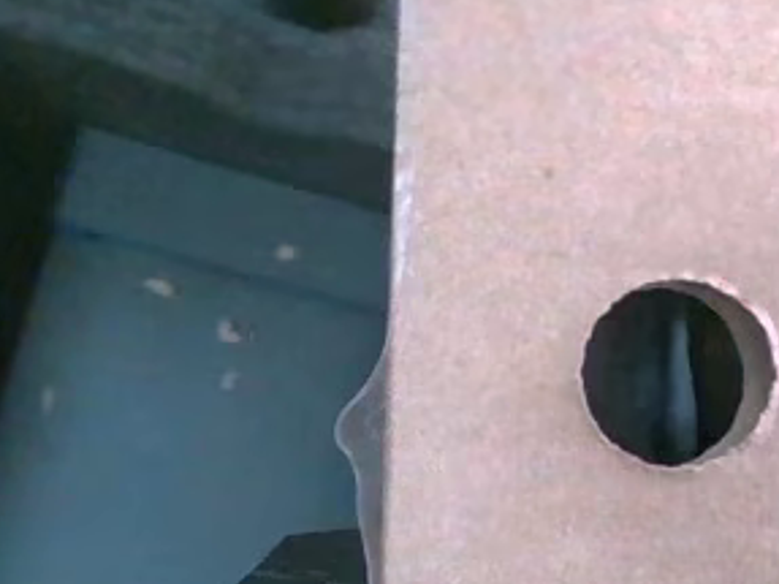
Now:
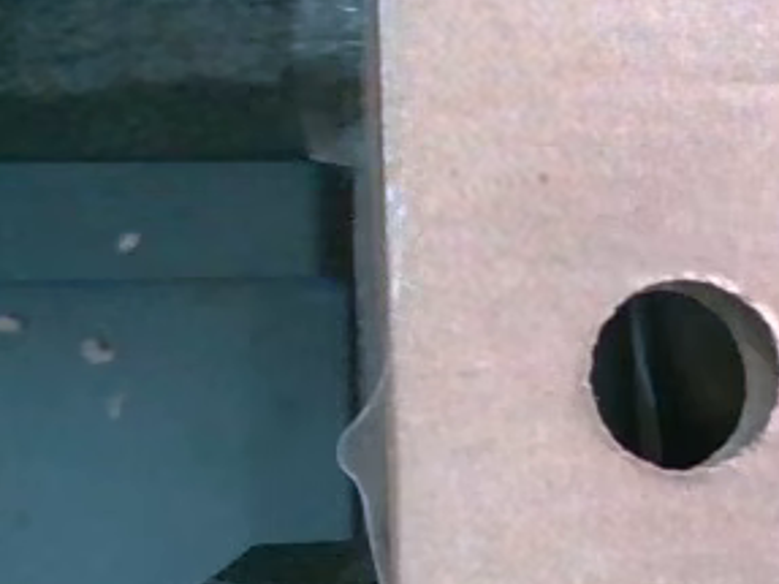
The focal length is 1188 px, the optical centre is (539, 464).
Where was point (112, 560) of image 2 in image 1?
[187, 505]
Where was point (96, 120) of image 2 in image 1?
[299, 154]
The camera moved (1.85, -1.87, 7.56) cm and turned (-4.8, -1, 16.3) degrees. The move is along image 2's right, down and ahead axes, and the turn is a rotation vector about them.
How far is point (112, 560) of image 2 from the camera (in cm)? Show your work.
In image 1: (187, 505)
Lens distortion: small
Without the rotation = (187, 505) rotated by (4.8, 1, -16.3) degrees = (222, 500)
Shift in x = 222 − 112 = 110 px
Pixels from centre = 222 − 539 = -317 px
Depth = (focal length × move right − pixels from centre × move ahead) / shift = (1188 × 1.85 − (-317) × 7.56) / 110 = (2197.8 − (-2396.52)) / 110 = 4594.32 / 110 = 41.8 cm
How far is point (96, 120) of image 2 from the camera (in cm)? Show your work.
In image 1: (299, 154)
Lens distortion: small
Without the rotation = (299, 154) rotated by (4.8, 1, -16.3) degrees = (222, 127)
Shift in x = 222 − 96 = 126 px
Pixels from centre = 222 − 539 = -317 px
Depth = (focal length × move right − pixels from centre × move ahead) / shift = (1188 × 1.85 − (-317) × 7.56) / 126 = (2197.8 − (-2396.52)) / 126 = 4594.32 / 126 = 36.5 cm
